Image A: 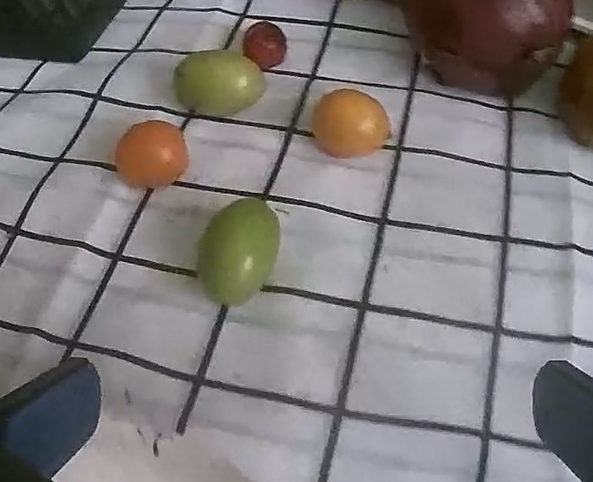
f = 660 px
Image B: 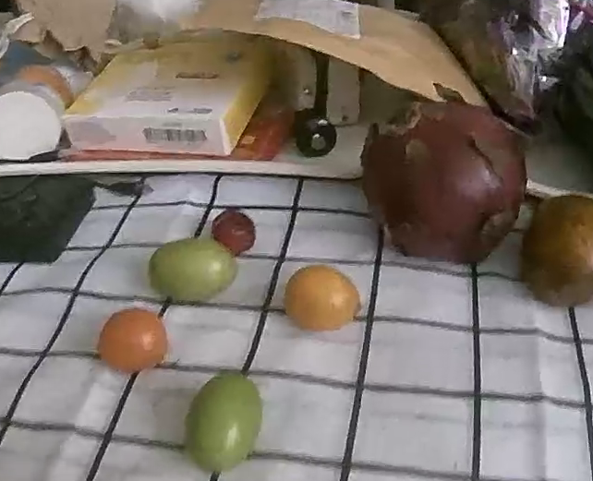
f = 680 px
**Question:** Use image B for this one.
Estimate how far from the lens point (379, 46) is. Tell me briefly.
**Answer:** Roughly 376 mm from the viewpoint.

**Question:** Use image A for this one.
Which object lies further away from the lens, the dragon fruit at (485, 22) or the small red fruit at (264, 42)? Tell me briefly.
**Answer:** Probably the small red fruit.

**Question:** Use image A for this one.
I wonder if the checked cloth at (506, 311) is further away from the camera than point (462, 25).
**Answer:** No.

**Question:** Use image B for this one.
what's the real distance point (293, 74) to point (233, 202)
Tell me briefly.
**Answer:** Looks like 112 mm.

